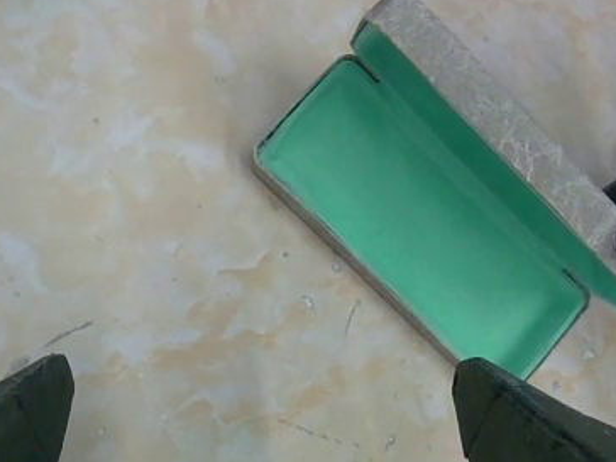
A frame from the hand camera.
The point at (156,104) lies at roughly 28.5 cm from the camera.
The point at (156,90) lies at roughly 28.7 cm from the camera.
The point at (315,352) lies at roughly 27.5 cm from the camera.
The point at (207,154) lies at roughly 28.7 cm from the camera.
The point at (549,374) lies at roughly 33.4 cm from the camera.
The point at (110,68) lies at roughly 28.1 cm from the camera.
